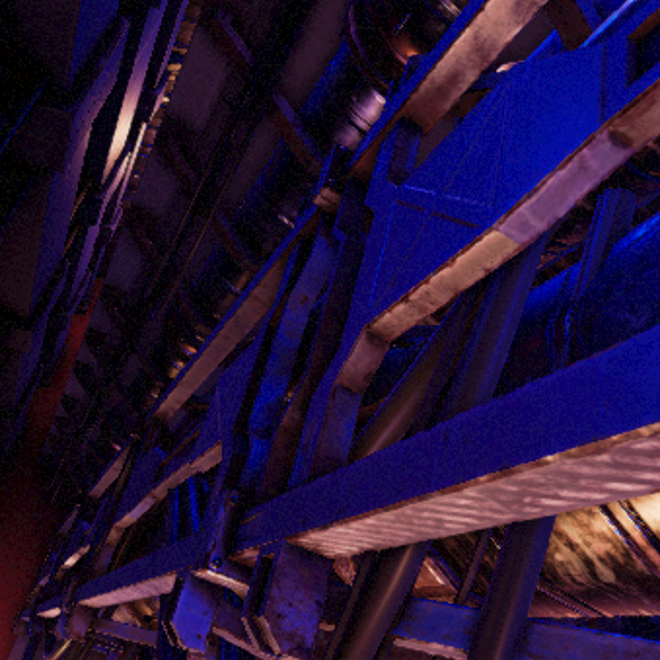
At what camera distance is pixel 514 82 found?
7.11 feet

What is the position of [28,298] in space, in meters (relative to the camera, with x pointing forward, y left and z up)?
(9.18, 4.58, 0.43)

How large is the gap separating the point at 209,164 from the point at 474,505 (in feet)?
14.3

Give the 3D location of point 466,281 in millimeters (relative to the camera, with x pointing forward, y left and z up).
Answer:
(2020, -417, 137)

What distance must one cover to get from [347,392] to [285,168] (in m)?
3.64

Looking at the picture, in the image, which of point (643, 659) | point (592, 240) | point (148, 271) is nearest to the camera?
point (643, 659)

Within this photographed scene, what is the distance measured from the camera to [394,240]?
2489 mm

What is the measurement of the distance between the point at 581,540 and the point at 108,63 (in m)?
6.46

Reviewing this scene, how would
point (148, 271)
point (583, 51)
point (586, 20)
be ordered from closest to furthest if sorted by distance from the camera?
point (583, 51)
point (586, 20)
point (148, 271)

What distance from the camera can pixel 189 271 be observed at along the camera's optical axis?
850 cm

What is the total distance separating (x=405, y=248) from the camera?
2.34 meters

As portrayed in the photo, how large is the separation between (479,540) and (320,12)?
4.58 meters

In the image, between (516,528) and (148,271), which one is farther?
(148,271)

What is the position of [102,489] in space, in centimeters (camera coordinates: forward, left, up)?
(1032, 399, -282)

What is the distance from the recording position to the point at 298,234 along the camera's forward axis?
4.05 meters

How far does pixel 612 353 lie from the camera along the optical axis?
1.12 meters

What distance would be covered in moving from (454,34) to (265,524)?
2.23 meters

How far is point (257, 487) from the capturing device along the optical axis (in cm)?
256

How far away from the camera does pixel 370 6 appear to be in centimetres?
435

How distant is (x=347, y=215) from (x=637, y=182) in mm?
1351

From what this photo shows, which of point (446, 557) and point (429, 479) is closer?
point (429, 479)

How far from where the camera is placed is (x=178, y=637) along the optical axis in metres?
2.68

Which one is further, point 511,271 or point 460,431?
point 511,271
